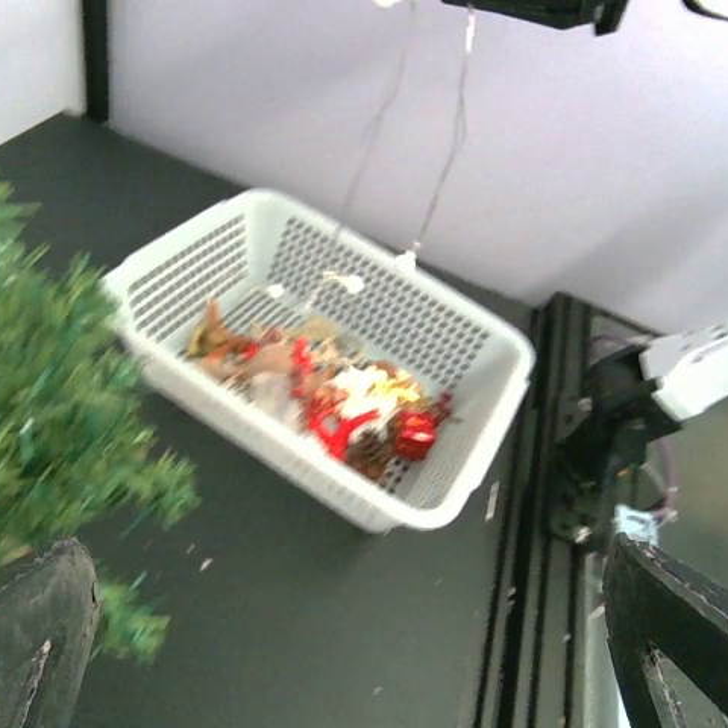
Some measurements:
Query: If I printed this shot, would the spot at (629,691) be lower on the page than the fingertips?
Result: Yes.
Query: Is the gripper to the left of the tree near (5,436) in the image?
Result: No.
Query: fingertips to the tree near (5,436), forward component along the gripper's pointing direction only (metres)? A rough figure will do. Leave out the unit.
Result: 0.09
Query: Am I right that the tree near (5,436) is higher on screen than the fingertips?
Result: Yes.
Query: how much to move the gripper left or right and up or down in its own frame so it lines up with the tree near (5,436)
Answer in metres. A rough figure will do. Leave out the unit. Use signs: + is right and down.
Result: (-0.11, 0.03)
